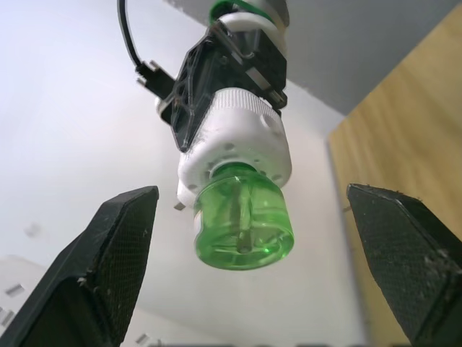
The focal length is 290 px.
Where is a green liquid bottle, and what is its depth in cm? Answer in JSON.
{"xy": [245, 225], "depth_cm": 10.6}
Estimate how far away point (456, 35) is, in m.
0.387
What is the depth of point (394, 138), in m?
0.415
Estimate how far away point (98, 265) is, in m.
0.060
